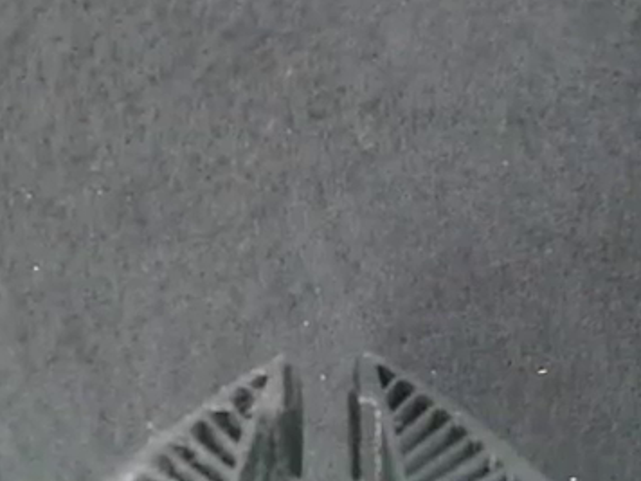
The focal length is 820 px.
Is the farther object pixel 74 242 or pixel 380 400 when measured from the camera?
pixel 74 242

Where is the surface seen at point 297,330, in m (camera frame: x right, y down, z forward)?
(-0.005, 0.019, 0.176)

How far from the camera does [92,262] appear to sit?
182 mm

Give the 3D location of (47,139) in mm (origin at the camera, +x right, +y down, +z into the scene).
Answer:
(-62, -23, 190)

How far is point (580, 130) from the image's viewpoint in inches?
7.20

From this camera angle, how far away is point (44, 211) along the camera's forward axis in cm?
18.5

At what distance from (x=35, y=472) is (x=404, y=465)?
97mm

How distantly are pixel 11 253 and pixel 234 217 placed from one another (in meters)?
0.049

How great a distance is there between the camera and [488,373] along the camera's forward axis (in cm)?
17.1

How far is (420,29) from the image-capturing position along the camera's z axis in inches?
7.52

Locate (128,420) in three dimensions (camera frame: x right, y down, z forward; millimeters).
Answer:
(-40, 38, 173)

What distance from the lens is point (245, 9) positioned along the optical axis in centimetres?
19.5

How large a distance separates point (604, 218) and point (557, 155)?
17mm

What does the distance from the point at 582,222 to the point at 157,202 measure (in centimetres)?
9.4

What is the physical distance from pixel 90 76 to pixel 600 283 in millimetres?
124

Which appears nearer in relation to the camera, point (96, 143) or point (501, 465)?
point (501, 465)

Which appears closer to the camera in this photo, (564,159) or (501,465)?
(501,465)

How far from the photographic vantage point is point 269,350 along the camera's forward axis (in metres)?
0.175

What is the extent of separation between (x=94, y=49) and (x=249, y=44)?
0.118ft

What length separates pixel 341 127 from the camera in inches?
7.34

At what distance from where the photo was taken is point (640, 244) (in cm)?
17.6
